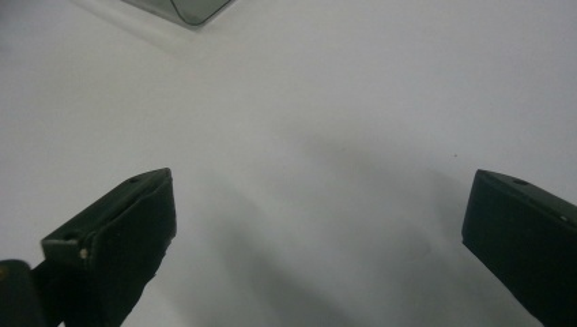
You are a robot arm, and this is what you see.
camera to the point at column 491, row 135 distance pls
5.1 inches from the camera.
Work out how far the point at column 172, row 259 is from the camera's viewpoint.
Its depth is about 5.0 inches.
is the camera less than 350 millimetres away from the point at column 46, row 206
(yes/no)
yes
